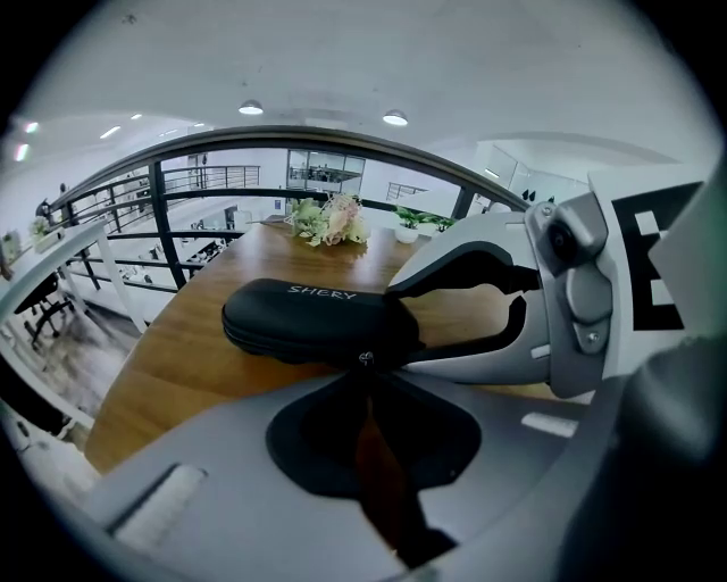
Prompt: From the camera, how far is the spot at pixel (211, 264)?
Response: 21.5cm.

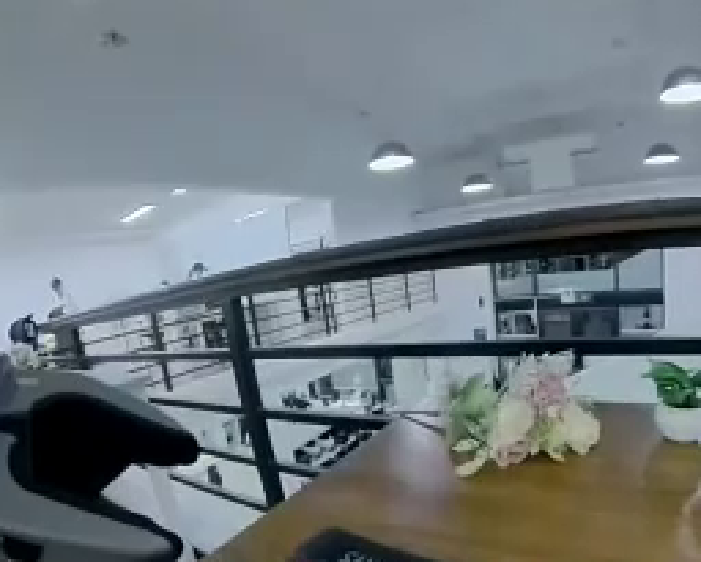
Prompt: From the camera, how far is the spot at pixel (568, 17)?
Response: 300.7cm.

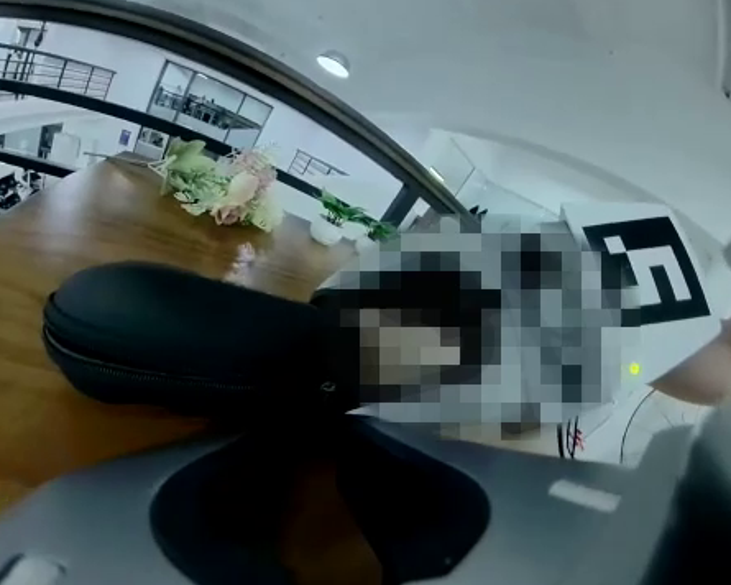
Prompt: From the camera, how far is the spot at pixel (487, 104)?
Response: 211.8cm.

